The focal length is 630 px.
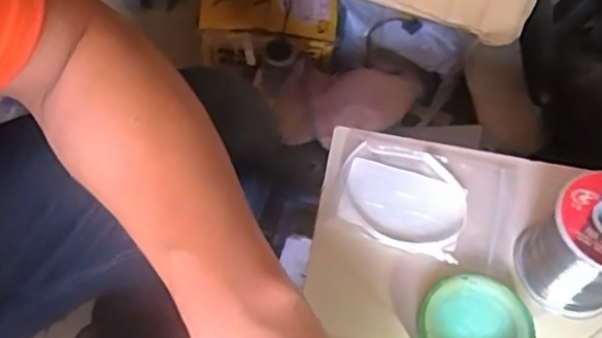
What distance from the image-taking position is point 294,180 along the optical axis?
742 mm

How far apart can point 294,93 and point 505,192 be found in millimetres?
390

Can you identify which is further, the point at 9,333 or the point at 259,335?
the point at 9,333

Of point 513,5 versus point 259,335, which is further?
point 513,5

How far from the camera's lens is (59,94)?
359 mm

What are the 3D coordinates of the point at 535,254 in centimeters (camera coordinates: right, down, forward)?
(14.2, 5.2, 38.4)

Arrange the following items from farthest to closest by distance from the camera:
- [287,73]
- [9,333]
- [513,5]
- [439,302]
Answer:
[287,73] → [513,5] → [9,333] → [439,302]

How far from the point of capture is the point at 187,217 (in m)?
0.31

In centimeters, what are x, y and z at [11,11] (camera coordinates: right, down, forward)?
(-14.9, -8.1, 32.2)

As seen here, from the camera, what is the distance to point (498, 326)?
0.37 meters

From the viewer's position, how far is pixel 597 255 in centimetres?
33.4

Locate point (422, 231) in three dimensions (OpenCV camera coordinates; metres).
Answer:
(0.078, 0.040, 0.407)

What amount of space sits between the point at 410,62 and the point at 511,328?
59.1 cm

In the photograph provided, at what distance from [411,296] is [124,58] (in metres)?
0.22

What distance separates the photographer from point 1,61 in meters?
0.33

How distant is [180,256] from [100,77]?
0.12 meters

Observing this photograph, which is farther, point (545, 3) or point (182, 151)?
point (545, 3)

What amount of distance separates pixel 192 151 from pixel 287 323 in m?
0.11

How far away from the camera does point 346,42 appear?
0.91m

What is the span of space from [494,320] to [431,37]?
0.61 meters

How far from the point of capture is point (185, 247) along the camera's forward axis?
1.006 feet

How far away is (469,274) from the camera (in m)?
0.38

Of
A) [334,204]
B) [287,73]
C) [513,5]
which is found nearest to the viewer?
[334,204]
